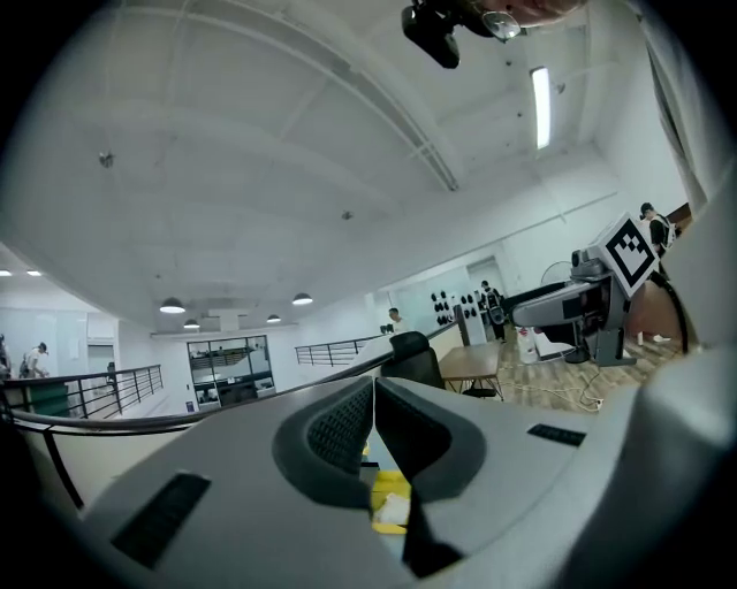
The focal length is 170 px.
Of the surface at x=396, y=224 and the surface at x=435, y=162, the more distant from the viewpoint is the surface at x=396, y=224.
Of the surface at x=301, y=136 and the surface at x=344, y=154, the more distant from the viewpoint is the surface at x=344, y=154.
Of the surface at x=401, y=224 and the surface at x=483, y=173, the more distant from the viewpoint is the surface at x=401, y=224.
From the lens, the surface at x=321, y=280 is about 18.5 ft away.
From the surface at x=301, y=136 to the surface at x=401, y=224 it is 8.6 ft.
